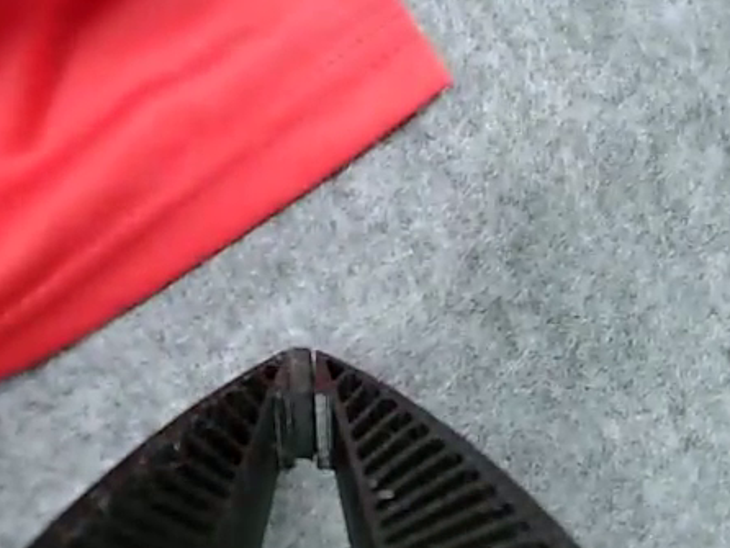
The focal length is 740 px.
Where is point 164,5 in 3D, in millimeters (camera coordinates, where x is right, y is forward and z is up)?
(-38, 140, 51)

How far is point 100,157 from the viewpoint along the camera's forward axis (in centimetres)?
12.9

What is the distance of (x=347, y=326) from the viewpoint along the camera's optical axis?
15.7 centimetres

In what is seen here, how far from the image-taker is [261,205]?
5.81 inches

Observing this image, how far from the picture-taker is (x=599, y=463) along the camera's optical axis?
18.2 centimetres

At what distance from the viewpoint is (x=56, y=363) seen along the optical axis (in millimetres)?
139

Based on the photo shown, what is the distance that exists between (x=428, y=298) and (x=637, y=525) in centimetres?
8.1

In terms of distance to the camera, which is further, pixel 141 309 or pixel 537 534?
pixel 141 309

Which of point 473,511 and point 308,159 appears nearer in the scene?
point 473,511

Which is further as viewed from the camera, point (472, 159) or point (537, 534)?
point (472, 159)

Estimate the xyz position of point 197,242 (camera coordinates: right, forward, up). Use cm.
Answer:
(-3.2, 14.3, 0.6)

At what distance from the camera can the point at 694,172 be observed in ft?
0.617

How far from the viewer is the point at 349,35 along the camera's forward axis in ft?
0.498

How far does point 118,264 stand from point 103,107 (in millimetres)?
29

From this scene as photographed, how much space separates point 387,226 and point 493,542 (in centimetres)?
8.5

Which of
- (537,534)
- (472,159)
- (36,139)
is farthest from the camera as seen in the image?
(472,159)

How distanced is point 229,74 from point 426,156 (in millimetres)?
47

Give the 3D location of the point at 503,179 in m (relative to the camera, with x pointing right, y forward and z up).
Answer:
(0.031, 0.170, 0.022)

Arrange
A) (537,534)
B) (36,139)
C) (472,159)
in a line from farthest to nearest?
(472,159) → (36,139) → (537,534)

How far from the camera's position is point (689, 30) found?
0.612 feet

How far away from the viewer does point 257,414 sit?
116 mm

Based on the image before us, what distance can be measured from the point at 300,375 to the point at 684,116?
12.1cm

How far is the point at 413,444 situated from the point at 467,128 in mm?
85
